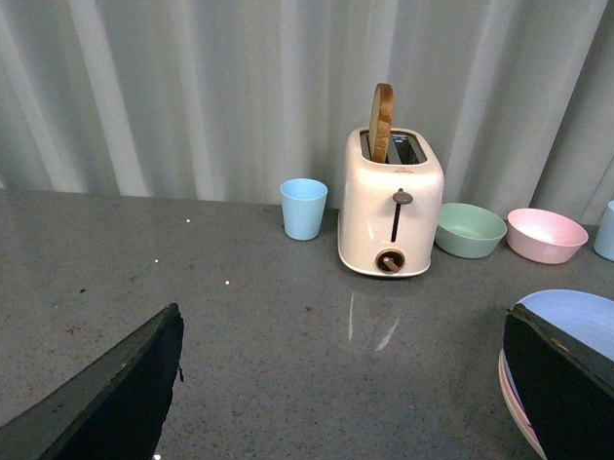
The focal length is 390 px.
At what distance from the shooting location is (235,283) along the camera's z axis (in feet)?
1.815

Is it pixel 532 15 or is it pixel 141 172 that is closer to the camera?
pixel 532 15

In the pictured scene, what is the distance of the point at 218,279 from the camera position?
561 mm

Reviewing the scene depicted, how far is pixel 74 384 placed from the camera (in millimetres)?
69

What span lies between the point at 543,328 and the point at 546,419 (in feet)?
0.064

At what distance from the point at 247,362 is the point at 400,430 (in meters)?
0.175

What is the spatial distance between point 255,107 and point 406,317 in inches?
16.88

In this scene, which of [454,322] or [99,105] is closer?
[454,322]

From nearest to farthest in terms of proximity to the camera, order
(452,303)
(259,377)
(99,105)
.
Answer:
(259,377), (452,303), (99,105)

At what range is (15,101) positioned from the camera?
27.53 inches

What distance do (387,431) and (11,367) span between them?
15.95 inches

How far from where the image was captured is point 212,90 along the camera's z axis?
0.658 meters

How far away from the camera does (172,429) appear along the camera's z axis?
36.2 centimetres

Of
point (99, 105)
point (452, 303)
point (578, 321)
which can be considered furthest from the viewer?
point (99, 105)

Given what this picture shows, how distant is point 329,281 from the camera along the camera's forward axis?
1.849 ft

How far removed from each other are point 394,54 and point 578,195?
42.0 centimetres

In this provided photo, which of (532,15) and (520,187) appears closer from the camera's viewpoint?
(532,15)

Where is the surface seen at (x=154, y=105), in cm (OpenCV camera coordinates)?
(-27.4, -22.3, 69.8)

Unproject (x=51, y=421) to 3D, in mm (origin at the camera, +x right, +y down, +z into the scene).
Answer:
(-41, 30, 61)

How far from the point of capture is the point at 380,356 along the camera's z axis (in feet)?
1.466

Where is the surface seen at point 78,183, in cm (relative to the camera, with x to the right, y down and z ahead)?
(-45.2, -9.1, 76.5)

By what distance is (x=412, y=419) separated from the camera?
0.379 metres

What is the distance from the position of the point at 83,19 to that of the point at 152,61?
0.359ft
